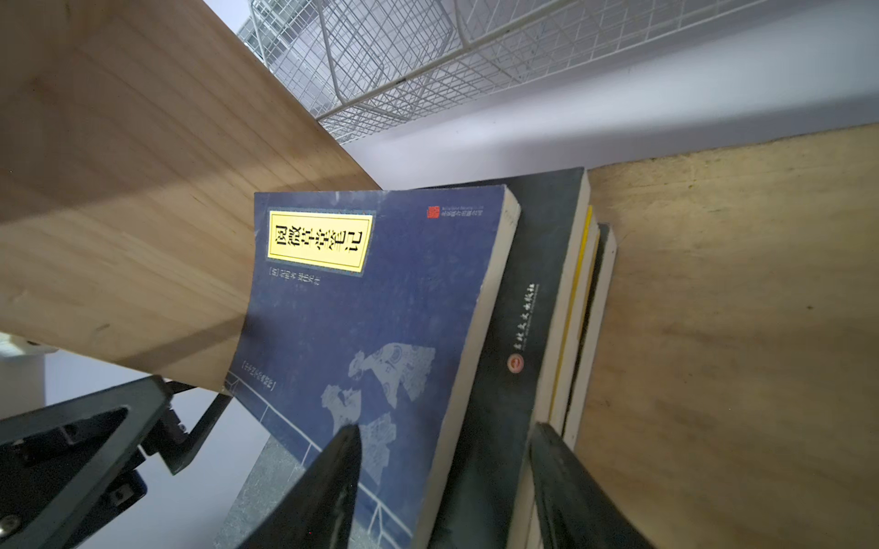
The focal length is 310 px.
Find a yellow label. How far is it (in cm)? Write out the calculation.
Pixel: (309, 237)
Endpoints: (318, 266), (321, 213)
Size in the image = sqrt((321 - 318)^2 + (266 - 213)^2) = 53 px
Real size ≈ 2.9 cm
Depth = focal length * real size / size in the image = 310 * 2.9 / 53 = 17.0 cm
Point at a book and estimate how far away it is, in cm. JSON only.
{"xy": [380, 267], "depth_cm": 14.6}
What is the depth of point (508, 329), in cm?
11.5
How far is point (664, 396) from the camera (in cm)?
11.7
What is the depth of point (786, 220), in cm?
12.2
